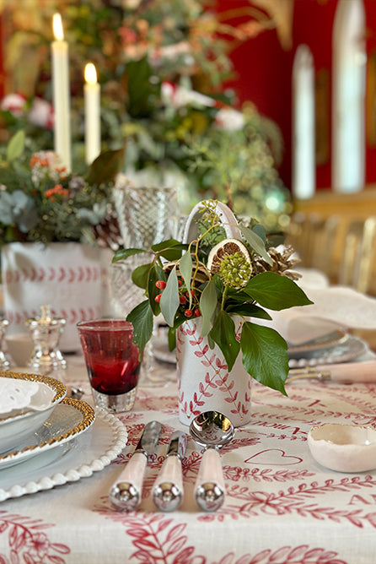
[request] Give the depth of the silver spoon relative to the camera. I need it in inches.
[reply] 38.7
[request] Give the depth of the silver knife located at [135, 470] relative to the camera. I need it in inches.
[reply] 37.8
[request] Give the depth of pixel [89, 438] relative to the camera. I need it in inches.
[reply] 42.9
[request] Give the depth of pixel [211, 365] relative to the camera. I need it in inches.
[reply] 46.1
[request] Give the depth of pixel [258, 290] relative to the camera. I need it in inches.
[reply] 43.9
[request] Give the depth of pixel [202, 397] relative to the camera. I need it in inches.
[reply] 46.2
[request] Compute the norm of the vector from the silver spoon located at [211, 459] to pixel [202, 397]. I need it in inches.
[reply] 7.6
